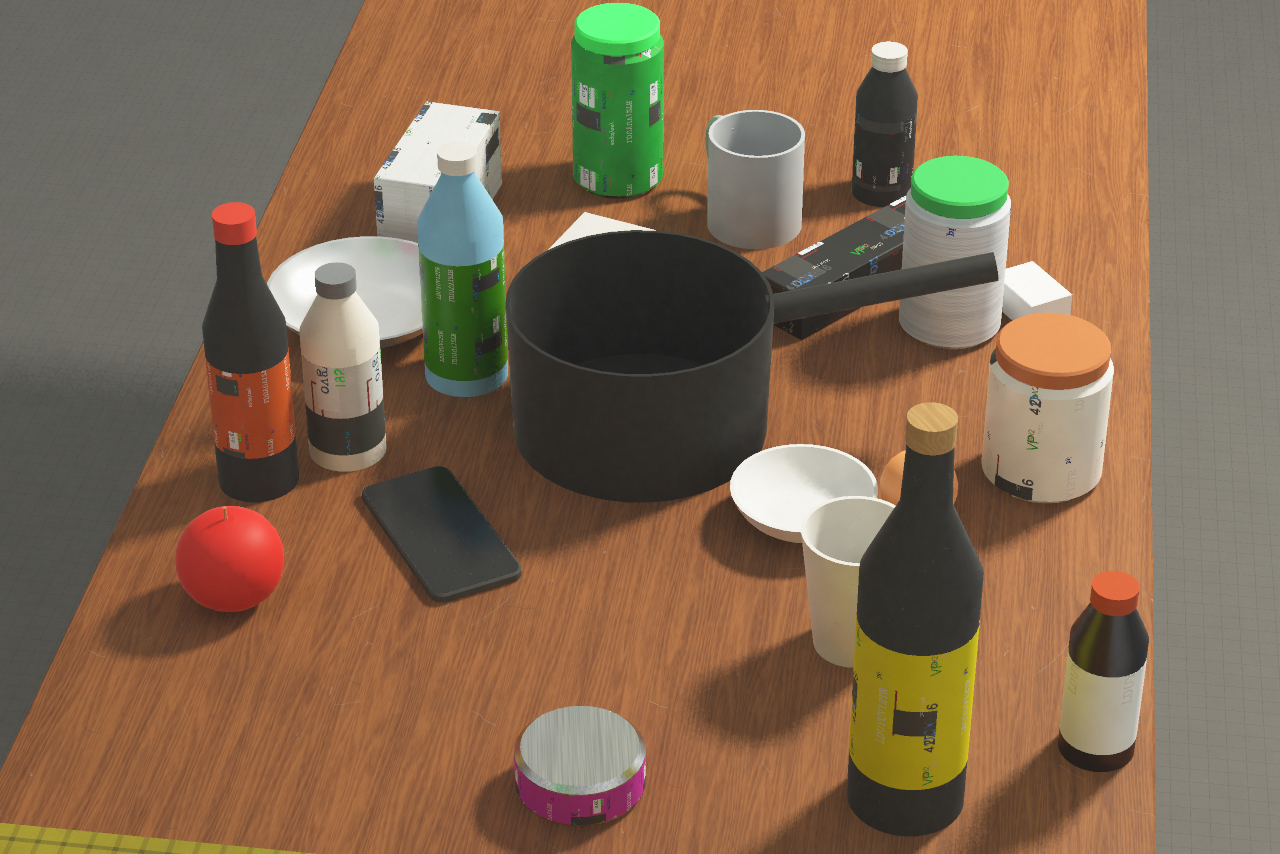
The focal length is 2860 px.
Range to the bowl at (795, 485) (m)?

About 2.12 m

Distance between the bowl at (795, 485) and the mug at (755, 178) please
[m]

About 0.35 m

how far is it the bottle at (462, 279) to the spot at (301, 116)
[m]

About 2.08 m

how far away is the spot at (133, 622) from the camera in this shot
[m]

About 2.00 m

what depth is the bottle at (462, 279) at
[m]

About 2.16 m

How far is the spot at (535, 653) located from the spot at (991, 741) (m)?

About 0.32 m

